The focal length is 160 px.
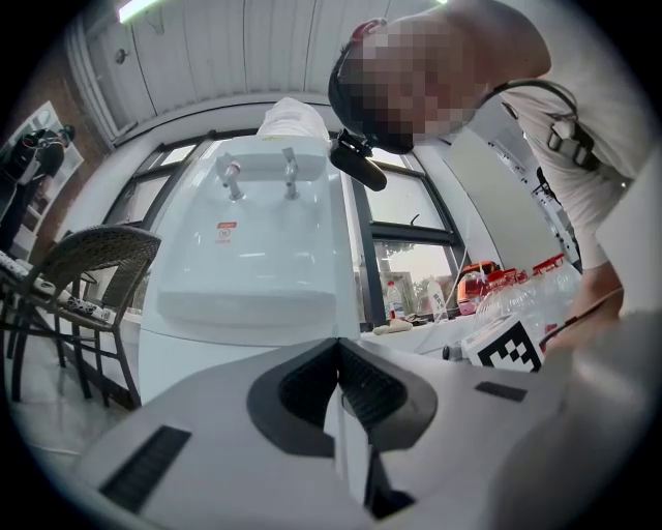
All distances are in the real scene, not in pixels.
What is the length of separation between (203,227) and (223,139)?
87.37 inches

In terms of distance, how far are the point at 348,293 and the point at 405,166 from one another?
2204 millimetres

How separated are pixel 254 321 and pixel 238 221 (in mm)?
176

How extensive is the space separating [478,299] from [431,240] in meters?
0.60

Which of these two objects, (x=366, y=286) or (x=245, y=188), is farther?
(x=366, y=286)

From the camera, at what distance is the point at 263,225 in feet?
0.78

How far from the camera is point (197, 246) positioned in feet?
0.65

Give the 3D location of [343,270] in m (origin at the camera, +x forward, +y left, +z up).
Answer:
(0.209, -0.013, -0.010)

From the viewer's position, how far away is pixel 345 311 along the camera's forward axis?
0.19 m

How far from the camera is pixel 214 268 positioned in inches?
7.57

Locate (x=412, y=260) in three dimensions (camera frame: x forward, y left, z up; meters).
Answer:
(1.111, -0.587, 0.024)

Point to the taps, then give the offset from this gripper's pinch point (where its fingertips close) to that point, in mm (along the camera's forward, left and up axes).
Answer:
(233, 177), offset (116, 186, 205)

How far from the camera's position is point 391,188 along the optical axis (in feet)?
4.29

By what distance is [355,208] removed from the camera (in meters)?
1.07

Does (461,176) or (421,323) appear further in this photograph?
(461,176)

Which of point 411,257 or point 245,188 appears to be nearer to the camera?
point 245,188

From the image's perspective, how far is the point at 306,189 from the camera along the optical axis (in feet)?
0.94

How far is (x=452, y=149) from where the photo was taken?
3.670 ft
